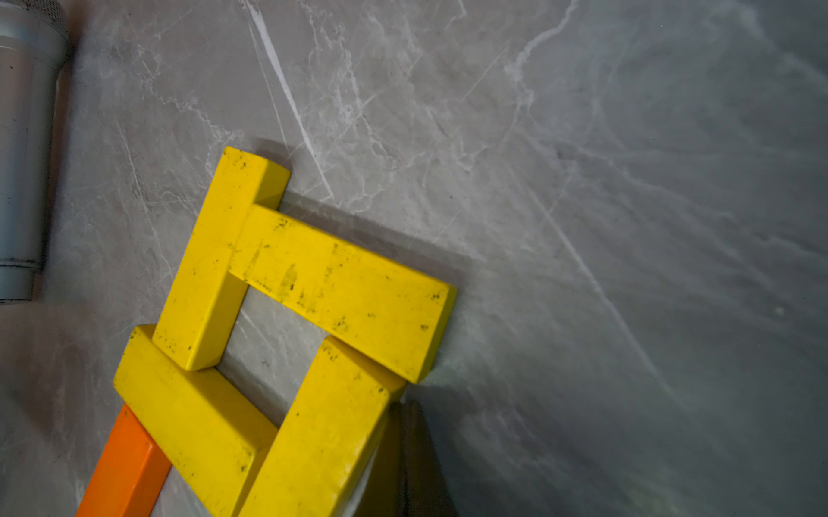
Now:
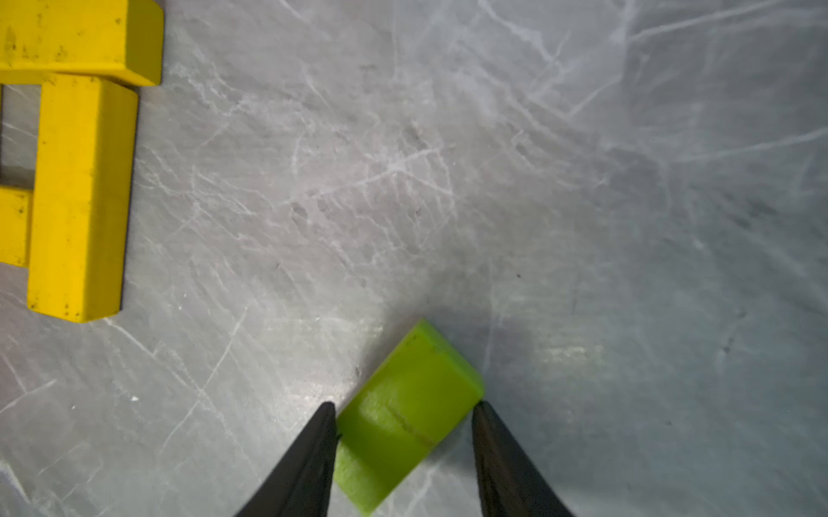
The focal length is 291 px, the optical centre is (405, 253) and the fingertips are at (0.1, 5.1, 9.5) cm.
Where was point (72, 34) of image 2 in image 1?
[362, 310]
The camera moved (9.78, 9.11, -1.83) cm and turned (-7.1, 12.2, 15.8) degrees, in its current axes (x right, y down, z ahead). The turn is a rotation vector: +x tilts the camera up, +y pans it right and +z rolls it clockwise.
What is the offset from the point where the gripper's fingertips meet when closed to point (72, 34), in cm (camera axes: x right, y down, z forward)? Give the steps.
Same point in image 1: (362, 310)
Lens distortion: small
With the camera's turn undone = (362, 310) rotated by (7.1, -12.2, -15.8) degrees = (311, 294)
Disparity in y = 294 − 34 = 260 px
Pixels from centre = 294 − 253 = 41 px
Depth = (focal length × move down − pixels from centre × move ahead) ÷ disparity = (291 × 9.11 − 41 × (-1.83)) ÷ 260 = (2651.01 − (-75.03)) ÷ 260 = 2726.04 ÷ 260 = 10.5 cm
Right of the camera ≈ -12.1 cm
Down from the camera ≈ -7.4 cm
Offset = (right, down, depth) − fingertips = (-12.1, -7.4, 10.5) − (0.1, 5.1, 9.5) = (-12.2, -12.5, 1.0) cm
Is that point where the fingertips would close? no
